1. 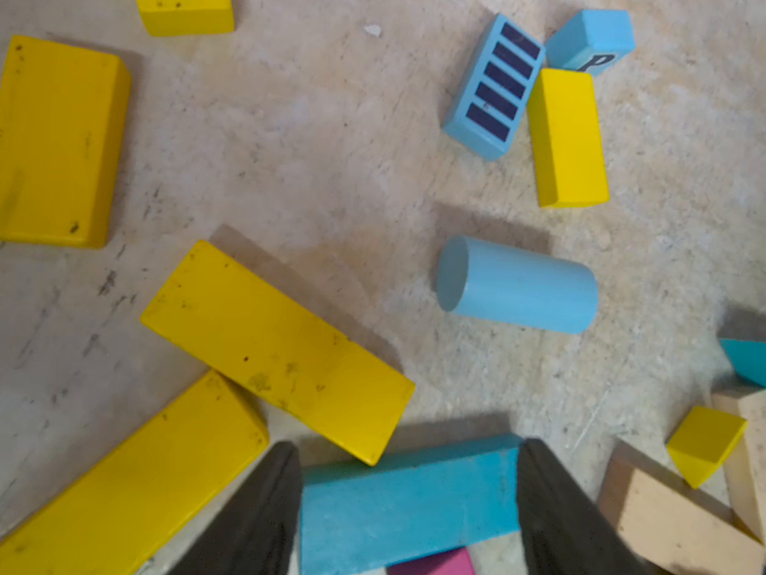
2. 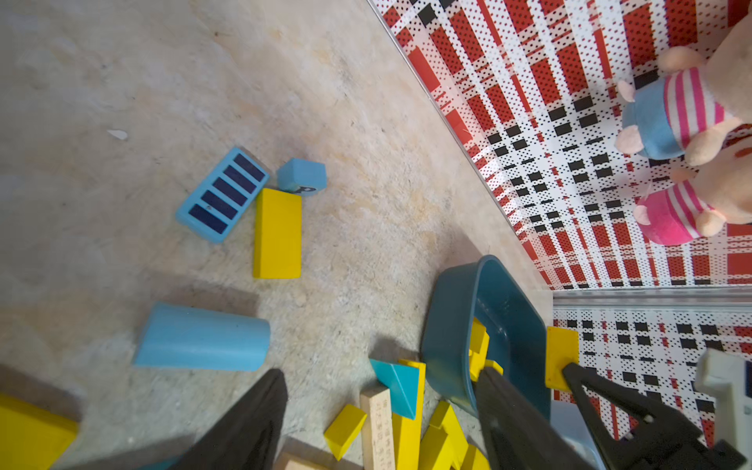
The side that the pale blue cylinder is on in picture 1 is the right.
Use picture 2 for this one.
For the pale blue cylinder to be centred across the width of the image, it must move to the right.
